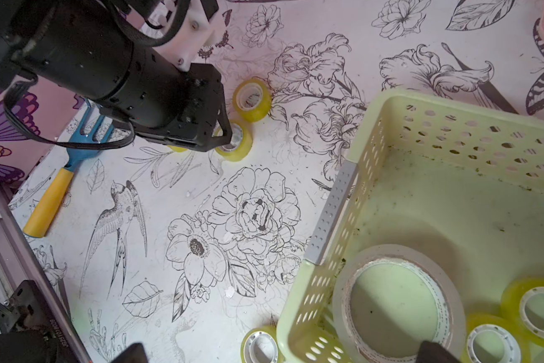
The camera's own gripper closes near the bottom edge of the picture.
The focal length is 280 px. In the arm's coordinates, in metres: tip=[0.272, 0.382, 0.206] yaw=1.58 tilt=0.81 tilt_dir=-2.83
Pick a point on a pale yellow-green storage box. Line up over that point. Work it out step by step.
Pale yellow-green storage box: at (327, 345)
Going straight down, the gripper lands at: (337, 323)
Error right in the picture ≈ -0.012 m
Error up in the picture ≈ -0.019 m
Picture right, in the arm's axes = (cos(yaw), sin(yaw)) = (cos(1.58), sin(1.58)) = (-0.009, 1.000)
Picture up, in the arm's axes = (-sin(yaw), cos(yaw)) = (-1.000, -0.009)
Move = error right × picture right + error up × picture up = -0.012 × (-0.009, 1.000) + (-0.019) × (-1.000, -0.009) = (0.019, -0.012) m
Target = tip + move = (0.272, 0.382) + (0.019, -0.012) = (0.291, 0.370) m
Distance to move = √(0.019² + (-0.012)²) = 0.022 m
Lined up before the move (within 0.02 m)? 0.022 ≥ 0.02, so no
